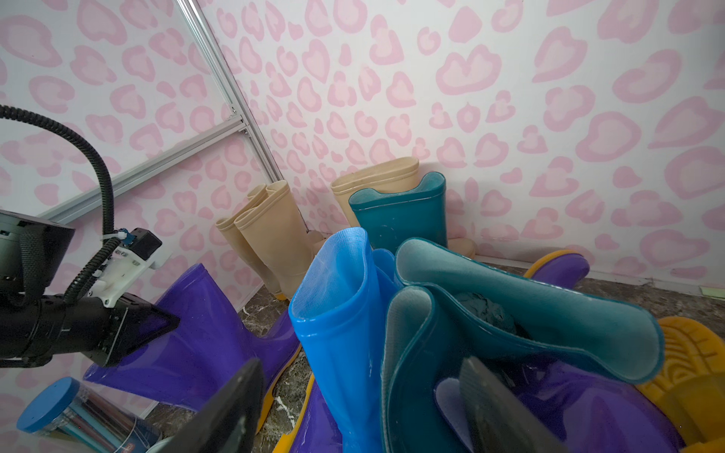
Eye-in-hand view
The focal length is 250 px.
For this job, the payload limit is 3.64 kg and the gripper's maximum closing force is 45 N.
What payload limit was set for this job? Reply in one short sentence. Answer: The payload limit is 3.64 kg.
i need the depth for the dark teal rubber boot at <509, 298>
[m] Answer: 0.203 m
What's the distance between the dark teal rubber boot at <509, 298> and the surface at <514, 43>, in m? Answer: 0.370 m
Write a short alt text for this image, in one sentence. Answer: Rubber boots in several colors piled up near a robot gripper, against a pink heart-patterned backdrop.
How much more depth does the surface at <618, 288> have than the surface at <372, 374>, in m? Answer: 0.256 m
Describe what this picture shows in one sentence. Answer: A robot arm with a black gripper is beside a pile of colorful rubber boots, in front of a white backdrop printed with pink hearts.
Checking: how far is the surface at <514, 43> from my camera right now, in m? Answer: 0.376 m
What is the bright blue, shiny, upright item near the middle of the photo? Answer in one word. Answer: Boot
